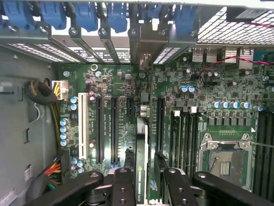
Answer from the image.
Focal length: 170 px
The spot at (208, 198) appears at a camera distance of 91 millimeters.
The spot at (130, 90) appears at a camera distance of 227 millimeters.
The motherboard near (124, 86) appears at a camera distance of 226 millimeters.
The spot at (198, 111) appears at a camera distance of 215 millimeters.
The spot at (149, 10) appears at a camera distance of 103 millimeters.
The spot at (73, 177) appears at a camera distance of 231 millimeters.
